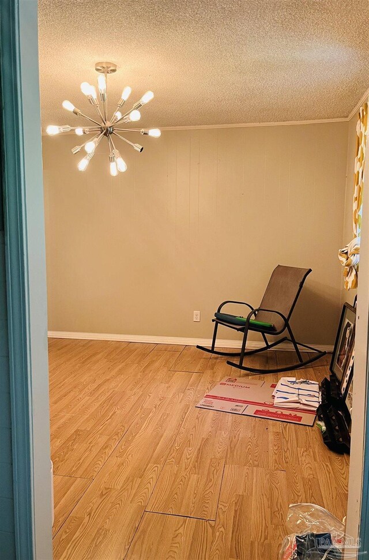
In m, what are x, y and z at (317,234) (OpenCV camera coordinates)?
(1.36, -0.46, 4.63)

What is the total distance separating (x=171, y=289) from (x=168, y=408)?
75.8 inches

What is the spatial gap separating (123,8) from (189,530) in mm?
2442

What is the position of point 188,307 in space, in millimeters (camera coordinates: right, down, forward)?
(41, 301, 4961)

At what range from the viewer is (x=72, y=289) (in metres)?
5.18

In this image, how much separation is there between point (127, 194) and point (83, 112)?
100cm

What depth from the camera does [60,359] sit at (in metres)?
4.41

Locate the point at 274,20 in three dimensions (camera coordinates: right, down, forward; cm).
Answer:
(47, -134, 235)

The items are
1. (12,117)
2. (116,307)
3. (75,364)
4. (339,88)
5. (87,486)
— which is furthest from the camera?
(116,307)

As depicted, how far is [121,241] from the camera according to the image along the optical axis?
502 cm

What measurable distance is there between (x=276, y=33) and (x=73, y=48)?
3.97 feet

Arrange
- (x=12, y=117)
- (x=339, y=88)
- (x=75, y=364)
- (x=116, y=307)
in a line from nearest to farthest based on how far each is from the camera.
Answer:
(x=12, y=117), (x=339, y=88), (x=75, y=364), (x=116, y=307)

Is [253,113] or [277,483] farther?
[253,113]

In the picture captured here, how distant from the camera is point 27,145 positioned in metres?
1.21

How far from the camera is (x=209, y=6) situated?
7.27 feet

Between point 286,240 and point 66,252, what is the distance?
2.44m

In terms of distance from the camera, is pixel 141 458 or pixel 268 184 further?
pixel 268 184

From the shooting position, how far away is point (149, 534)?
1.87 metres

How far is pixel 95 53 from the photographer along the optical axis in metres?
2.86

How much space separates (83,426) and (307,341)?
267cm

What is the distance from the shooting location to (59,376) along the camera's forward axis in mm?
3893

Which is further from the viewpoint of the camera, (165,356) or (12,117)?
(165,356)

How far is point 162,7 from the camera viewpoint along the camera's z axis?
225 centimetres
